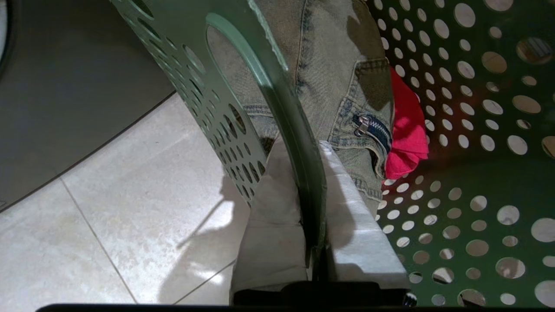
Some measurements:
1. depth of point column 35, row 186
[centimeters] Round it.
67 cm.
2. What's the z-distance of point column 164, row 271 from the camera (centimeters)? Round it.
69 cm.
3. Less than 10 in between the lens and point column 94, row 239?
Nope.
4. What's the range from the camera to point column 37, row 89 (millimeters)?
461 mm.
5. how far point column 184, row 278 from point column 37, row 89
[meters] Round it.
0.50 m.
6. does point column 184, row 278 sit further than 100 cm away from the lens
Nope.
